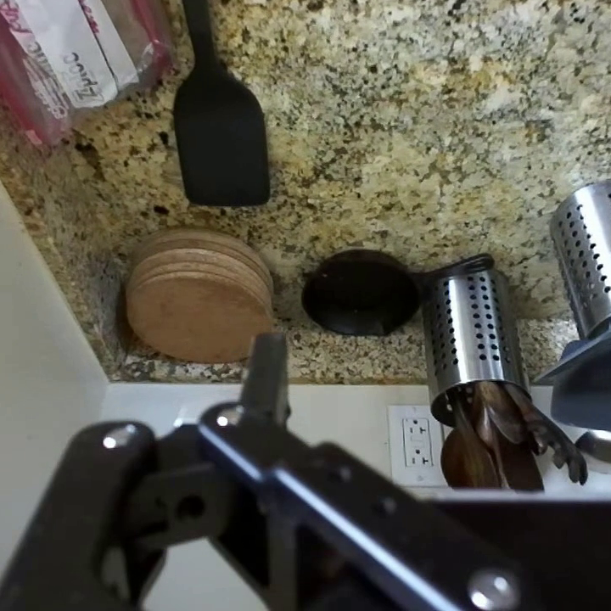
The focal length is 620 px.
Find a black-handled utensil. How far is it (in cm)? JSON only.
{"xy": [219, 120], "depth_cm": 64.1}
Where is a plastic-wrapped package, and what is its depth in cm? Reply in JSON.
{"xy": [64, 53], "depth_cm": 51.1}
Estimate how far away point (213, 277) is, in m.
0.74
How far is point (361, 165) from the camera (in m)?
0.69
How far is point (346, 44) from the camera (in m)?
0.58
